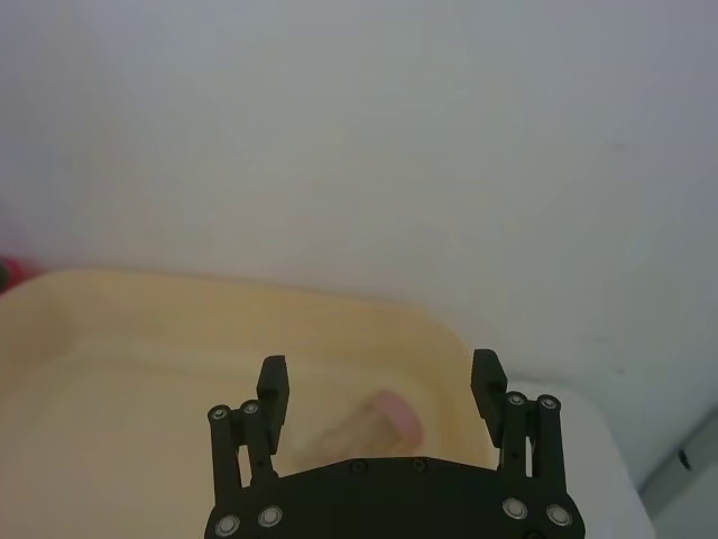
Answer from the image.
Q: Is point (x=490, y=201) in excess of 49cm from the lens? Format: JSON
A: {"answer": false}
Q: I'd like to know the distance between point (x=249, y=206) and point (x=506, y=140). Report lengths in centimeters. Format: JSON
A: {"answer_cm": 19.2}
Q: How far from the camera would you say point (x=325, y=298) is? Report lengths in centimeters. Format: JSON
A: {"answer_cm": 35.5}
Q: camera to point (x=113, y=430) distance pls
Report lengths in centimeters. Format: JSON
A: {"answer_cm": 32.5}
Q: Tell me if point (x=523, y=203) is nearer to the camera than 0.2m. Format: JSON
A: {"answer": false}
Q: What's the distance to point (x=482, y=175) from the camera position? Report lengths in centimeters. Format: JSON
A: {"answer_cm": 30.9}
